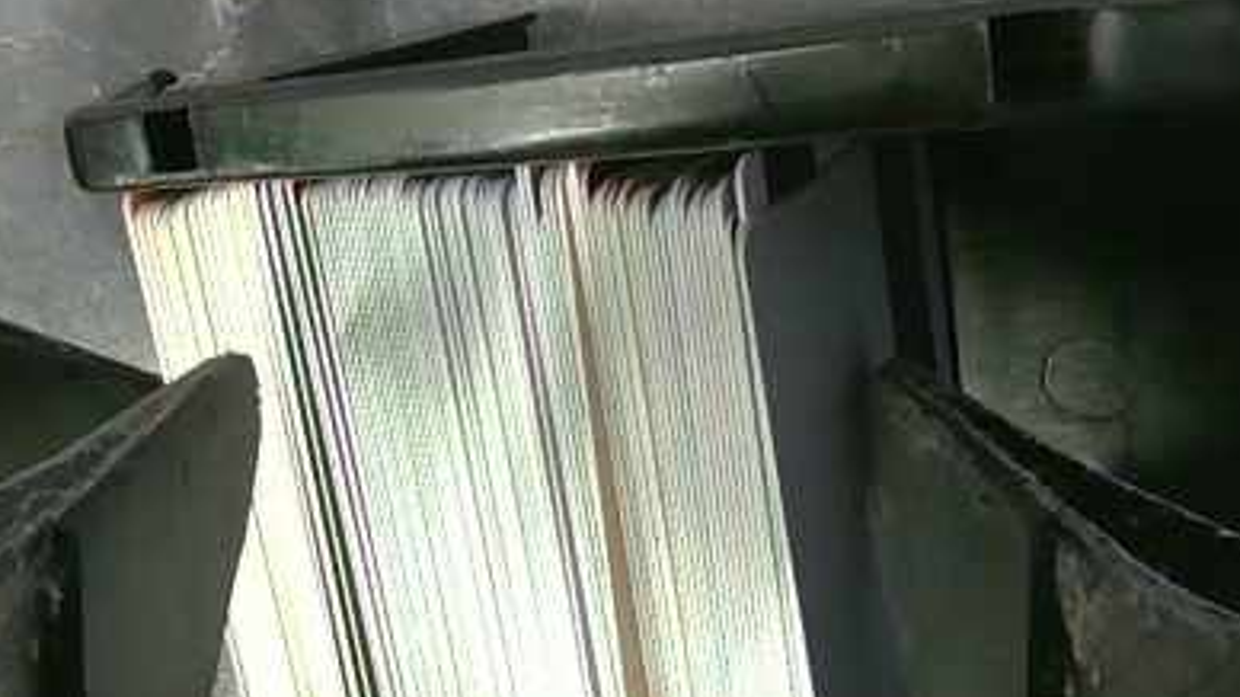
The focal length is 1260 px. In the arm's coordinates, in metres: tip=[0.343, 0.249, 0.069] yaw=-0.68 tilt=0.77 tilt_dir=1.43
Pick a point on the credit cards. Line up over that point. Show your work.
Credit cards: pixel (512, 490)
Where the gripper would land: (551, 382)
Offset right in the image ~ -0.006 m
Offset up in the image ~ -0.015 m
Image right, in the arm's axes = (cos(yaw), sin(yaw)) = (cos(-0.68), sin(-0.68)) = (0.778, -0.629)
Image up, in the arm's axes = (-sin(yaw), cos(yaw)) = (0.629, 0.778)
Move = offset right * image right + offset up * image up = -0.006 * (0.778, -0.629) + (-0.015) * (0.629, 0.778) = (-0.014, -0.008) m
Target = tip + move = (0.343, 0.249) + (-0.014, -0.008) = (0.329, 0.241) m
Length of the move = sqrt((-0.014)**2 + (-0.008)**2) = 0.016 m
Lined up to begin with (within 0.02 m)? 0.016 < 0.02, so yes
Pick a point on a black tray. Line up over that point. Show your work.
Black tray: pixel (835, 65)
Where the gripper would land: (551, 382)
Offset right in the image ~ 0.039 m
Offset up in the image ~ 0.042 m
Image right, in the arm's axes = (cos(yaw), sin(yaw)) = (cos(-0.68), sin(-0.68)) = (0.778, -0.629)
Image up, in the arm's axes = (-sin(yaw), cos(yaw)) = (0.629, 0.778)
Move = offset right * image right + offset up * image up = 0.039 * (0.778, -0.629) + 0.042 * (0.629, 0.778) = (0.057, 0.008) m
Target = tip + move = (0.343, 0.249) + (0.057, 0.008) = (0.400, 0.257) m
Length of the move = sqrt(0.057**2 + 0.008**2) = 0.058 m
Lined up to begin with (within 0.02 m)? 0.058 >= 0.02, so no
